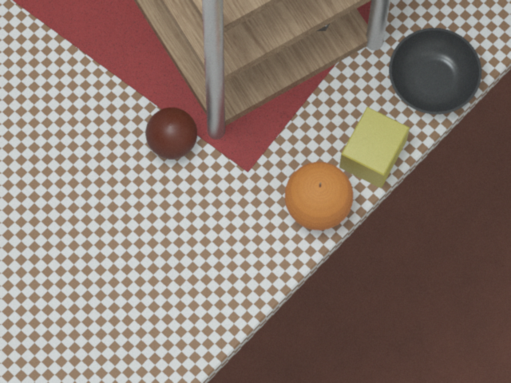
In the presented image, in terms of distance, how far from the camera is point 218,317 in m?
2.310

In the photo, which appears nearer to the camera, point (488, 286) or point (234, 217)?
point (234, 217)

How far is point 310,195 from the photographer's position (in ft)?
7.490

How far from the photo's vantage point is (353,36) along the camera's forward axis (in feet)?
7.840

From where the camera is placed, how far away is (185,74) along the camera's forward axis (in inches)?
93.47

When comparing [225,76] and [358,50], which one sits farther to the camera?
[358,50]

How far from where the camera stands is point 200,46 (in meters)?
2.238

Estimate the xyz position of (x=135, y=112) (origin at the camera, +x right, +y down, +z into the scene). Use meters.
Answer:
(-0.133, -0.087, 2.381)

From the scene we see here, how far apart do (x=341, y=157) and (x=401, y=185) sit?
32.62 inches

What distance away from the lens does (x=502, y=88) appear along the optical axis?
10.479 feet

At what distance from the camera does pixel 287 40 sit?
2.241 metres

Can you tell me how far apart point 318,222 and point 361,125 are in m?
0.119

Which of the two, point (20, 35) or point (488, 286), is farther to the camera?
point (488, 286)

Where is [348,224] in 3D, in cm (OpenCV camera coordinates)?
(10.1, 3.6, 234.3)

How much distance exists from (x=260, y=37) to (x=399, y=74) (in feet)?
0.697

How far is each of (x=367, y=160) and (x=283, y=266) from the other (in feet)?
0.480

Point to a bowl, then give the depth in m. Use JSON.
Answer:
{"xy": [435, 71], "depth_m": 2.394}

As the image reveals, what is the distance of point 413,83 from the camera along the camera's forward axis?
2.390 meters
